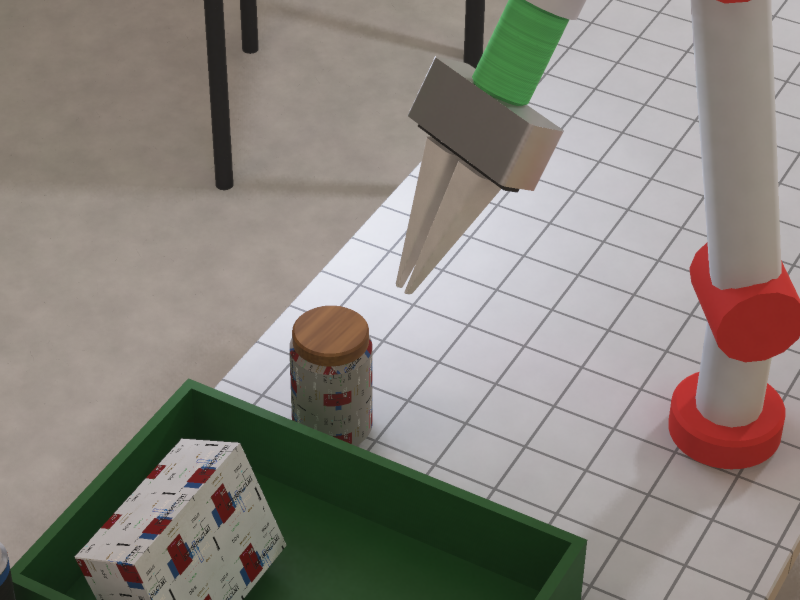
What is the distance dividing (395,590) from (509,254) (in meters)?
0.453

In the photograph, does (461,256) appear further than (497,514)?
Yes

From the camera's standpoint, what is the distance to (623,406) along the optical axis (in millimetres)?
1798

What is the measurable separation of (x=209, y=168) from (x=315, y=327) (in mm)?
1462

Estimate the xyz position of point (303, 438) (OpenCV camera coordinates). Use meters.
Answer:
(-0.081, 0.117, 1.664)

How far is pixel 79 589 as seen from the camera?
63.91 inches

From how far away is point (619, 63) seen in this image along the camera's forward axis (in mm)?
2216

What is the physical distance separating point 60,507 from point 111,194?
0.662 metres

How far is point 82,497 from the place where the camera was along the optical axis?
160.3 cm

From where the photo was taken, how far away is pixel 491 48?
1.524 meters

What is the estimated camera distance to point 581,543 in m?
1.571

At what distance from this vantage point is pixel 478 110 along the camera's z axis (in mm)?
1532

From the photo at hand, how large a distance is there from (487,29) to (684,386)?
1.754m

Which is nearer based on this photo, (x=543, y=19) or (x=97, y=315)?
(x=543, y=19)

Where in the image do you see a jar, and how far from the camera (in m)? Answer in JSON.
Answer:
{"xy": [332, 373], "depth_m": 1.681}

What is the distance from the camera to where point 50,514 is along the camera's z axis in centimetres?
256.0

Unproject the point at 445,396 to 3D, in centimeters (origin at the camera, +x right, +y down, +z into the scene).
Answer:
(4.2, 8.8, 180.5)

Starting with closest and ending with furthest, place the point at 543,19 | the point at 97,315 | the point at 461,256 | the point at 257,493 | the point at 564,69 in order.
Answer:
the point at 543,19, the point at 257,493, the point at 461,256, the point at 564,69, the point at 97,315
